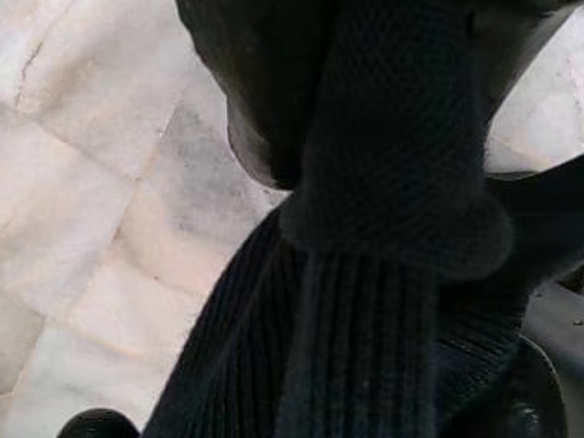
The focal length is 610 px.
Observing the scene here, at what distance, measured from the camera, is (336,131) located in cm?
5.7

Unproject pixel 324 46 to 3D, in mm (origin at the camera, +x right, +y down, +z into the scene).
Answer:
(3, -18, 63)

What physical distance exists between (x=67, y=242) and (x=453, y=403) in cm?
84.5

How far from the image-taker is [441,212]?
5.5 cm

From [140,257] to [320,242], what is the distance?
2.695 ft

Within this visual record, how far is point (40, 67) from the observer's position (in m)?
0.788

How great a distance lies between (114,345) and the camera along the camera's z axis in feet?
2.958

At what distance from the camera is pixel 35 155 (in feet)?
2.702

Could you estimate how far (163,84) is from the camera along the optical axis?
779 millimetres

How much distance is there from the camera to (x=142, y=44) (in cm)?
76.6

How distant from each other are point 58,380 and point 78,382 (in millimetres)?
31

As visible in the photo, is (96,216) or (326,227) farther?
(96,216)

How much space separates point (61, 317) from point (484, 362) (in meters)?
0.901

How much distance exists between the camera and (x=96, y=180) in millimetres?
824

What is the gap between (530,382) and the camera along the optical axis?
0.265 ft

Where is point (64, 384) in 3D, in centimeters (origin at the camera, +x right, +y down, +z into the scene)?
(-34.6, 25.2, 93.3)

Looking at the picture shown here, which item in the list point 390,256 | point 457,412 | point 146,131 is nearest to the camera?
point 390,256

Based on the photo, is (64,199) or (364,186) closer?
(364,186)

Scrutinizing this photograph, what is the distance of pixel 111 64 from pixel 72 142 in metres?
0.118

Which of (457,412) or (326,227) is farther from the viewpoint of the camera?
(457,412)

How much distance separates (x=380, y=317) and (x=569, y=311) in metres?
0.315

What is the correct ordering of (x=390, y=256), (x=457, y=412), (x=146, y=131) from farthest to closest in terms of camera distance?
(x=146, y=131)
(x=457, y=412)
(x=390, y=256)

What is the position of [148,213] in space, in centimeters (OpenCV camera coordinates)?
(-19.3, -0.7, 82.9)
